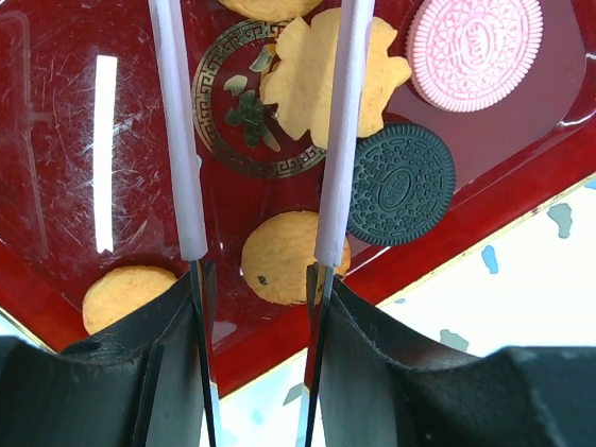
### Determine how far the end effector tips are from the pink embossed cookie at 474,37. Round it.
11 cm.

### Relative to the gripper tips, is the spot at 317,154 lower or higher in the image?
Higher.

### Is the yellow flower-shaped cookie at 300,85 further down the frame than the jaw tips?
No.

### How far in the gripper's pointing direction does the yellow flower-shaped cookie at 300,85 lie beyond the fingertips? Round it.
3 cm.

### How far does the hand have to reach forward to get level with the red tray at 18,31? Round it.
5 cm.

